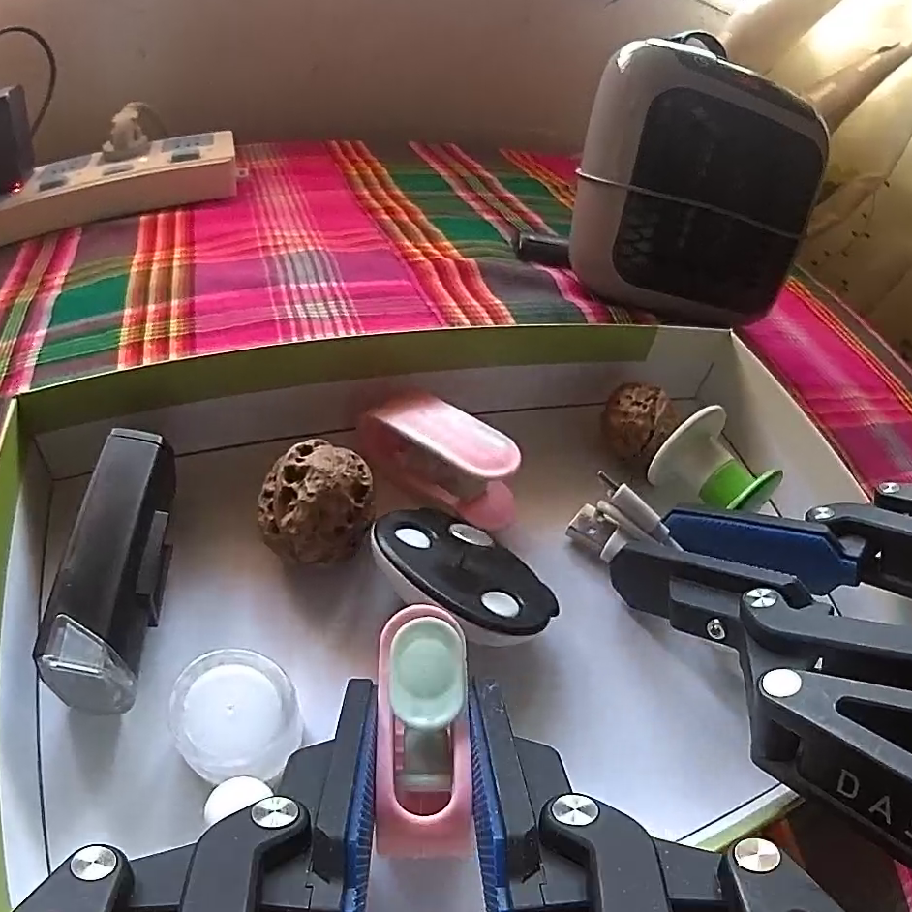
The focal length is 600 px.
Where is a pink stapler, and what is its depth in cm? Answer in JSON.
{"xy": [442, 453], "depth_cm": 14.8}
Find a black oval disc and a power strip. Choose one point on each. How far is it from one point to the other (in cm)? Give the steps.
Black oval disc: at (464, 573), depth ≈ 13.1 cm
Power strip: at (51, 196), depth ≈ 24.7 cm
Offset in the image plane ≈ 29.7 cm
Depth offset = 24.7 − 13.1 = 11.6 cm
Straight-line distance = √(offset in the image plane² + depth offset²) = √(29.7² + 11.6²) = 31.9 cm
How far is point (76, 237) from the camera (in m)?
0.257
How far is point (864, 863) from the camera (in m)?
0.117
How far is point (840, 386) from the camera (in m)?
0.262
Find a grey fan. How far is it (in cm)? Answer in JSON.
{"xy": [699, 186], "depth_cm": 20.0}
